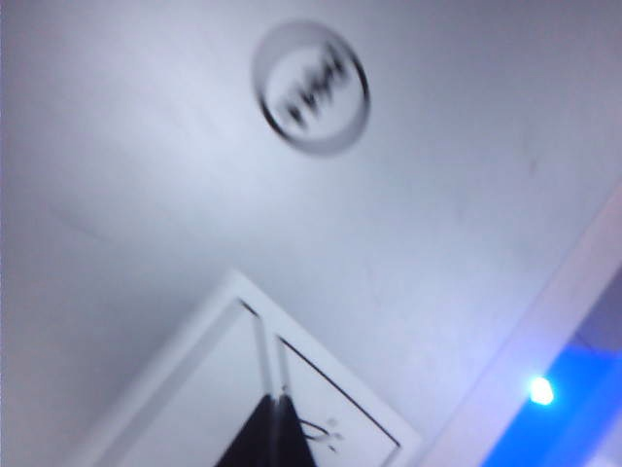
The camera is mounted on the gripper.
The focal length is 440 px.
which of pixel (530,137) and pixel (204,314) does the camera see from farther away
pixel (530,137)
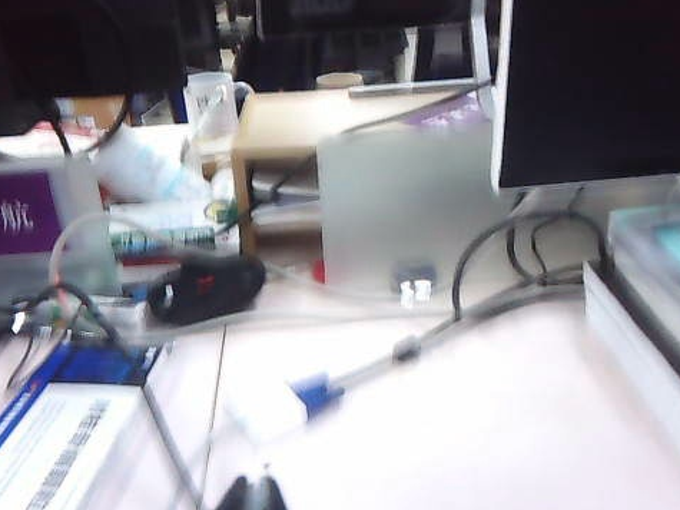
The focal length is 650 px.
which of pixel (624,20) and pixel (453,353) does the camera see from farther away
pixel (453,353)
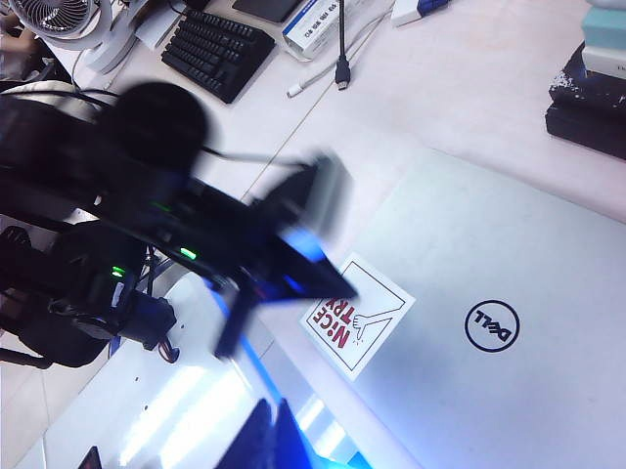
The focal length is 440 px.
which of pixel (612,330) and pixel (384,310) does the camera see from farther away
pixel (384,310)
